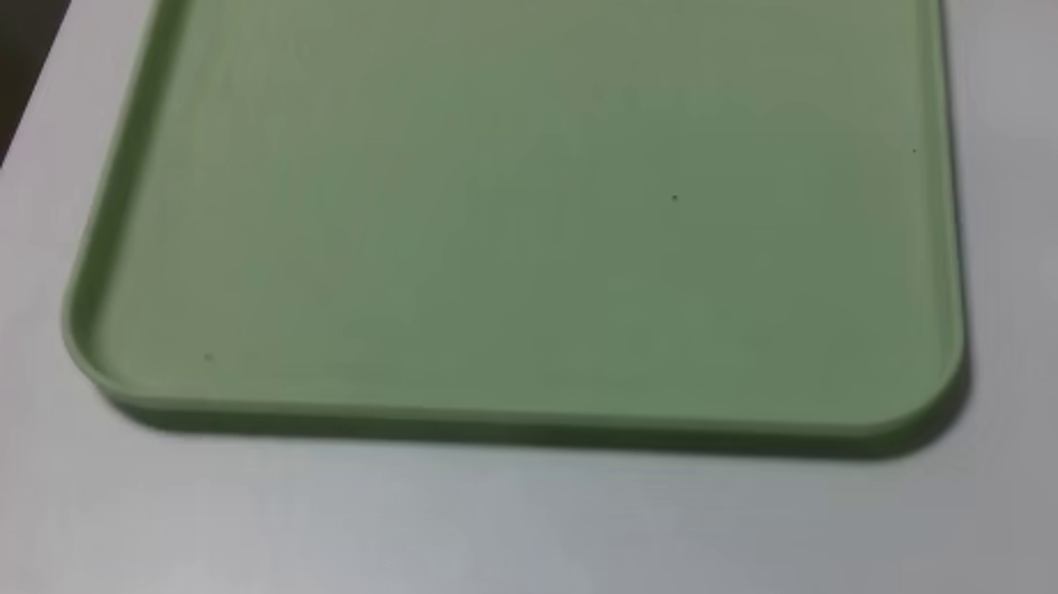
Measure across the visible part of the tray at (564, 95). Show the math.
Physical size ≈ 25.9 cm
Edges: (118, 135), (948, 135)
Size in pixels = 948 − 118 = 830 px
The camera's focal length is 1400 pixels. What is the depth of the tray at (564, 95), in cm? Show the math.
Depth = focal length × physical size ÷ size in pixels = 1400 × 25.9 ÷ 830 = 43.7 cm
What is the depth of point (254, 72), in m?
0.46
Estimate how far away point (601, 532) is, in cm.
37.4
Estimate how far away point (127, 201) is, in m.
0.43
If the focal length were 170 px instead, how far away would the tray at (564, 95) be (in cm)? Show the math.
Depth = focal length × physical size ÷ size in pixels = 170 × 25.9 ÷ 830 = 5.3 cm
